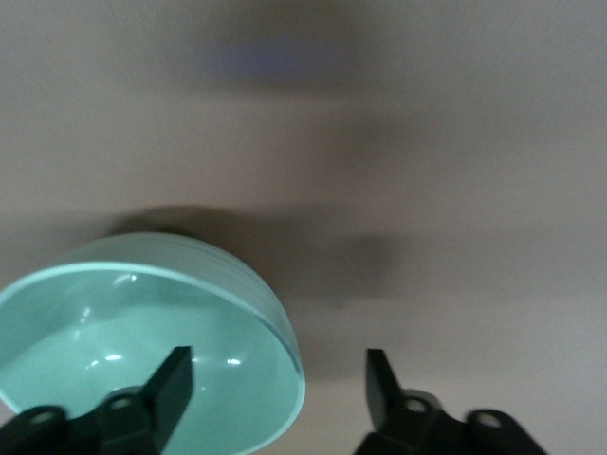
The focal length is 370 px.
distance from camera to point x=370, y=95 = 15.0 centimeters
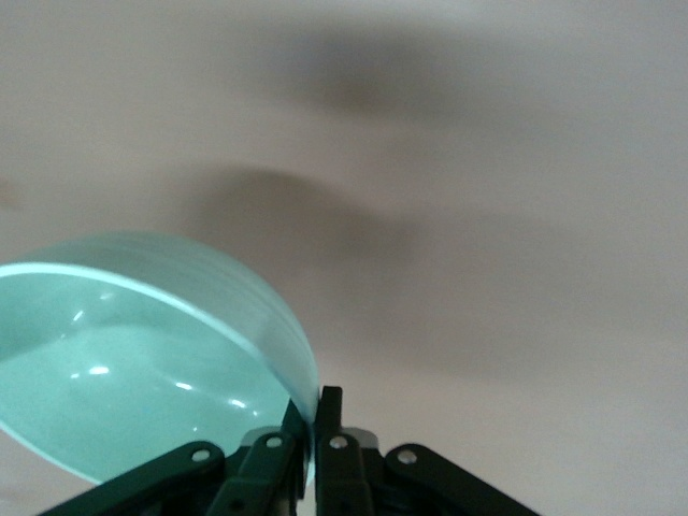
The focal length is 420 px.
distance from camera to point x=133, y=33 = 20.9 centimeters
